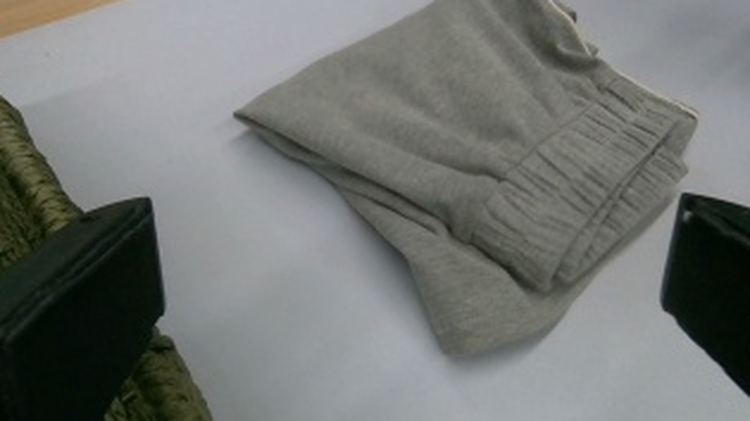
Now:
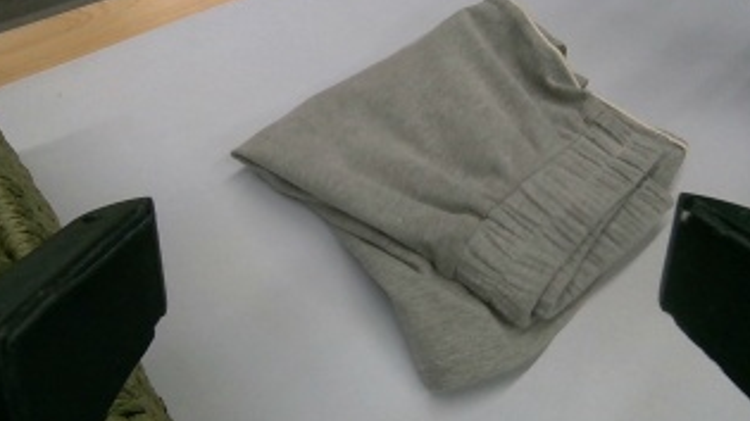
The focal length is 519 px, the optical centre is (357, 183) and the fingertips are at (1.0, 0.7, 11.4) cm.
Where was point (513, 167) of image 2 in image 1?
[528, 131]
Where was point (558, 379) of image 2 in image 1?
[579, 344]
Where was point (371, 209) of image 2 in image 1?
[386, 169]
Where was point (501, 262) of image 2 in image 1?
[521, 224]
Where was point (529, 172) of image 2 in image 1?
[545, 136]
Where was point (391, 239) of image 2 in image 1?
[406, 200]
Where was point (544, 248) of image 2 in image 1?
[563, 210]
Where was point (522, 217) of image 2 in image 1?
[540, 179]
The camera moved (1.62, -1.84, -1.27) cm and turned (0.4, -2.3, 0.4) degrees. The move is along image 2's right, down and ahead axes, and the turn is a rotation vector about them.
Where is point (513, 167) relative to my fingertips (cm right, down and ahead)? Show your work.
In image 1: (528, 131)
Lens distortion: small
Corrected for the turn = (528, 131) rotated by (-0.4, 2.3, -0.4) degrees = (551, 133)
Parallax in x = 551 - 513 = 38 px
Pixels from centre = 551 - 357 = 194 px
Depth = (focal length · move right - pixels from centre · move ahead) / parallax = (519 · 1.62 - 194 · (-1.27)) / 38 = (840.78 - (-246.38)) / 38 = 1087.16 / 38 = 28.6 cm
Right of the camera = (x - centre x) · depth / focal length = (513 - 357) · 28.6 / 519 = 8.6 cm
Down from the camera = (y - centre y) · depth / focal length = (167 - 183) · 28.6 / 519 = -0.9 cm
Offset = (right, down, depth) - fingertips = (8.6, -0.9, 28.6) - (1.0, 0.7, 11.4) = (7.6, -1.6, 17.2) cm
Between the fingers? no
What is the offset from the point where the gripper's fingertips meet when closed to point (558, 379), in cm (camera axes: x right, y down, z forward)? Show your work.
In image 1: (579, 344)
Lens distortion: small
Corrected for the turn = (579, 344) rotated by (-0.4, 2.3, -0.4) degrees = (606, 349)
Parallax in x = 606 - 558 = 48 px
Pixels from centre = 606 - 357 = 249 px
Depth = (focal length · move right - pixels from centre · move ahead) / parallax = (519 · 1.62 - 249 · (-1.27)) / 48 = (840.78 - (-316.23)) / 48 = 1157.01 / 48 = 24.1 cm
Right of the camera = (x - centre x) · depth / focal length = (558 - 357) · 24.1 / 519 = 9.3 cm
Down from the camera = (y - centre y) · depth / focal length = (379 - 183) · 24.1 / 519 = 9.1 cm
Offset = (right, down, depth) - fingertips = (9.3, 9.1, 24.1) - (1.0, 0.7, 11.4) = (8.3, 8.4, 12.7) cm
Between the fingers? no
